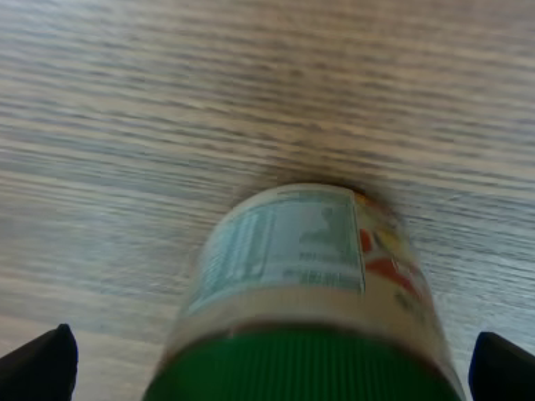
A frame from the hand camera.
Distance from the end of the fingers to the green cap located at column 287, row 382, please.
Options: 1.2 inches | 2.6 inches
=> 1.2 inches
